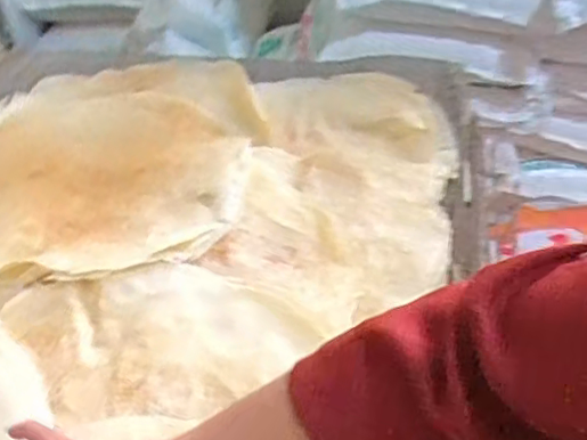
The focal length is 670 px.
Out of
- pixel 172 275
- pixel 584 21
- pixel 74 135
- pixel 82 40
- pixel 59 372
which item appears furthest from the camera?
pixel 82 40

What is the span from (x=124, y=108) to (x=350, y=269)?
0.406 m

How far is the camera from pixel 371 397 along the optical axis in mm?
349

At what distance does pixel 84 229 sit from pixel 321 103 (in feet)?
1.222

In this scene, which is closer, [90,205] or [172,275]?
[172,275]

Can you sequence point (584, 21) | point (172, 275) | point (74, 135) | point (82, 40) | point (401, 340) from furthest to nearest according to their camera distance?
1. point (82, 40)
2. point (584, 21)
3. point (74, 135)
4. point (172, 275)
5. point (401, 340)

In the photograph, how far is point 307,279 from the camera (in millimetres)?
657

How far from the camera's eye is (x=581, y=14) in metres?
1.235

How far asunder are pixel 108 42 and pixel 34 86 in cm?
47.6

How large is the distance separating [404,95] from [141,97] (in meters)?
0.349

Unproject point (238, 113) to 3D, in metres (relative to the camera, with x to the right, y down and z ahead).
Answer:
(-0.071, -0.138, 0.864)

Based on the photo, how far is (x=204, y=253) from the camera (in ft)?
2.197

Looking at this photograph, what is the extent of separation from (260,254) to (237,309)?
82 mm

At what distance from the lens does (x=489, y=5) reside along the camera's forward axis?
51.98 inches

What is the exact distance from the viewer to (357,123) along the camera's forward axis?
0.875 metres

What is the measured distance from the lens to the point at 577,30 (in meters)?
1.285

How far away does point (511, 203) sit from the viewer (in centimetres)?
160.2

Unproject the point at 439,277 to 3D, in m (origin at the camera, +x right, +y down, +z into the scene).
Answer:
(0.128, 0.050, 0.591)

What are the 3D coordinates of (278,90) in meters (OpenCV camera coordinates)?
(-0.020, -0.176, 0.913)

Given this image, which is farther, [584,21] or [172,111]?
[584,21]

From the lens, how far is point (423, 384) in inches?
13.26

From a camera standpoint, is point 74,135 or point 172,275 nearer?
point 172,275

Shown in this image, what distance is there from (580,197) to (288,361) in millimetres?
1234
